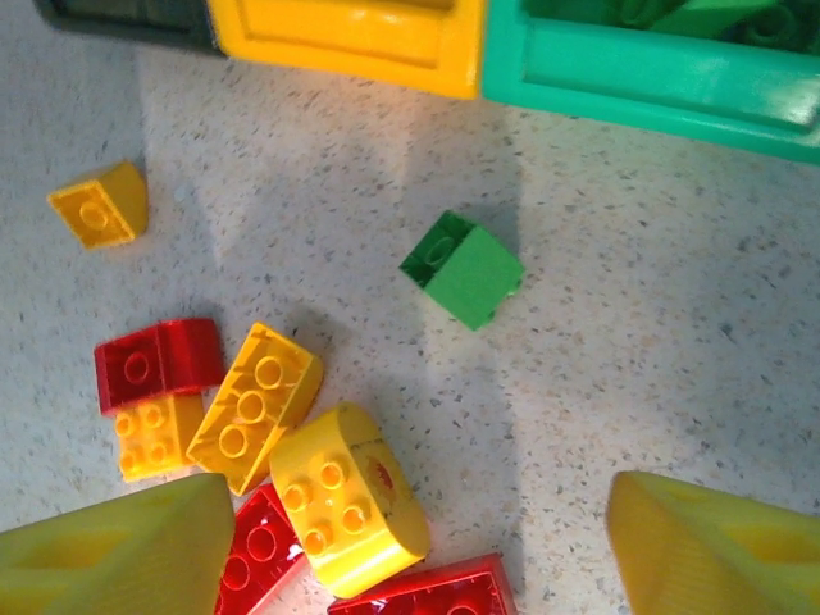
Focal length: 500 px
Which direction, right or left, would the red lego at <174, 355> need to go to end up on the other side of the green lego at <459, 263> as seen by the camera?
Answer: right
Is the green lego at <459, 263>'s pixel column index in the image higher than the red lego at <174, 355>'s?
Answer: yes
